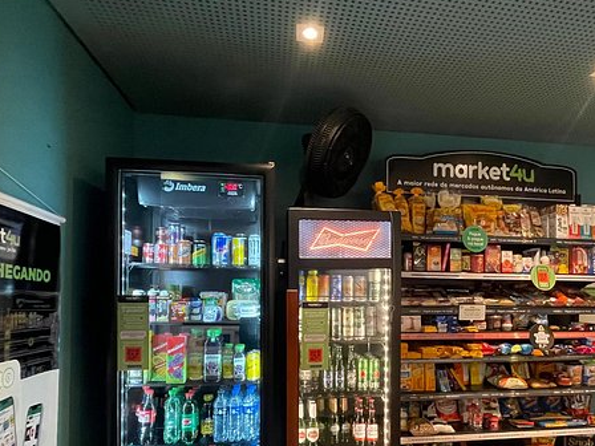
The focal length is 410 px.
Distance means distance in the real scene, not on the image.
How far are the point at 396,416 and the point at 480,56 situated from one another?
1.89 metres

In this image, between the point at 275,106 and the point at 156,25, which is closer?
the point at 156,25

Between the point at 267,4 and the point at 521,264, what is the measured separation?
6.66 feet

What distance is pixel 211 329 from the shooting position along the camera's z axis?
2174 mm

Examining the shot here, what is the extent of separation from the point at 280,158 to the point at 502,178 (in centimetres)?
161

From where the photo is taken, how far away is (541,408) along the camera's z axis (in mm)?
2452

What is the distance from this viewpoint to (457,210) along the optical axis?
2578 mm

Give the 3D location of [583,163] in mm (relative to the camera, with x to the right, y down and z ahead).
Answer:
(2300, -457, 3087)

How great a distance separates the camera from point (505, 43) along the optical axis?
1.96 m

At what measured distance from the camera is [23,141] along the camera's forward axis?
1718mm

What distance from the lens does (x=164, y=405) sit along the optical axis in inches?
83.2

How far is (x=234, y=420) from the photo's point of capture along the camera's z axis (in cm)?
206

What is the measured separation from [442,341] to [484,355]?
0.89 feet

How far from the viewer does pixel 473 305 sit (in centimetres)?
238

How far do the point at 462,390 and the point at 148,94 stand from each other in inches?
104

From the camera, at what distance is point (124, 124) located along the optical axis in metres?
2.77

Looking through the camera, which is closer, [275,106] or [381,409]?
[381,409]

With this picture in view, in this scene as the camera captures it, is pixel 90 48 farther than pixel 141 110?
No

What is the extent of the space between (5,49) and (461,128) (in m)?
2.51

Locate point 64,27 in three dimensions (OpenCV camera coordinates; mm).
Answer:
(-989, -819, 2091)

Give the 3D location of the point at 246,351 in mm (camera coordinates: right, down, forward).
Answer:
(-267, 723, 2200)
